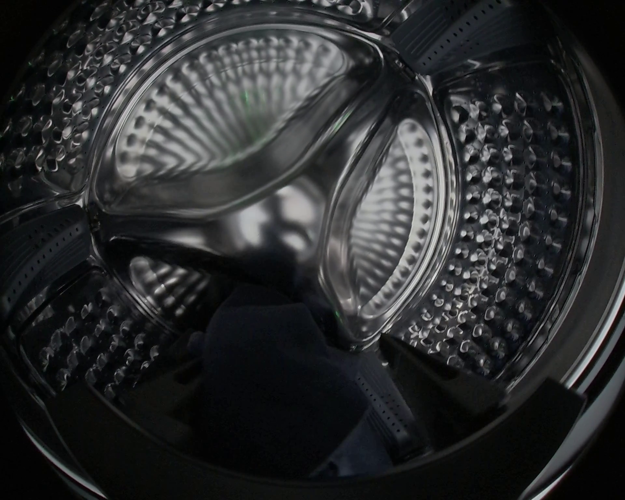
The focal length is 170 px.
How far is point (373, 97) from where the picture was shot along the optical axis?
12.9 centimetres

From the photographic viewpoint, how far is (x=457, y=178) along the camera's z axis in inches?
7.49

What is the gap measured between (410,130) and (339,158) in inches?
4.88

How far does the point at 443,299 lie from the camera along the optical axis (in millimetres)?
215

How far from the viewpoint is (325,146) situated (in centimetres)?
13.2

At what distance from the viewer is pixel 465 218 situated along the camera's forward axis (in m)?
0.198

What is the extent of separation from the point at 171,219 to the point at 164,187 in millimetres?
31

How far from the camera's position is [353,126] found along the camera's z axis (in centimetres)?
13.3

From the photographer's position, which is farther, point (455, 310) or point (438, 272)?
point (438, 272)

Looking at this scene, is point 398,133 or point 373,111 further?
point 398,133

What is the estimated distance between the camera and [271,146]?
0.414 ft

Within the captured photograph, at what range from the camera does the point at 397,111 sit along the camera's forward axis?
14.5 centimetres

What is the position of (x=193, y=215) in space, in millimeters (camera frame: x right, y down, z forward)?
(-103, -29, 126)

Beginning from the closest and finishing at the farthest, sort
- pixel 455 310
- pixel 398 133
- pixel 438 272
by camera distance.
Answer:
pixel 398 133
pixel 455 310
pixel 438 272

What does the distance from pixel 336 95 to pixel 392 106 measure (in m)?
0.068

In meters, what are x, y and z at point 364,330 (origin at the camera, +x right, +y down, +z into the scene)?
(0.080, 0.128, 0.240)

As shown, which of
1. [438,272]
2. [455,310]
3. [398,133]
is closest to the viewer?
[398,133]

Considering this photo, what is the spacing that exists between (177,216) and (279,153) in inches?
4.19

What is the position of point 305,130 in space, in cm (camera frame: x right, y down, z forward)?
(-0.6, -10.2, 12.7)

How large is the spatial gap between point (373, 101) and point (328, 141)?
73 millimetres

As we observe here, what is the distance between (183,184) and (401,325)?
1.140ft

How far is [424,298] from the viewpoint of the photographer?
243 millimetres

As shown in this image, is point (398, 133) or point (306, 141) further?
point (398, 133)
